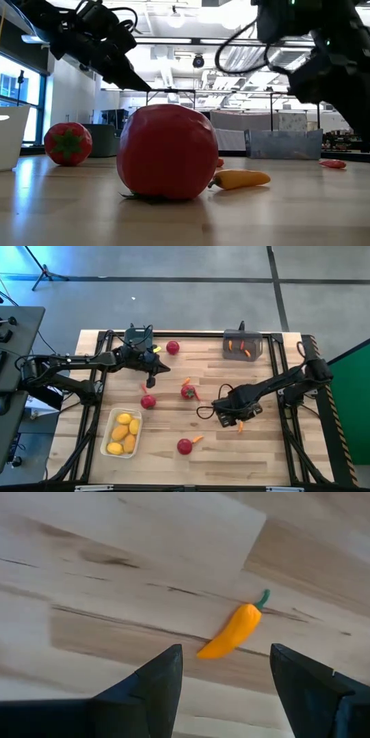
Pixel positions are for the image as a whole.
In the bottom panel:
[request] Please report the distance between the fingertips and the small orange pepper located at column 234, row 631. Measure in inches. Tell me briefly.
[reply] Estimated at 1.4 in.
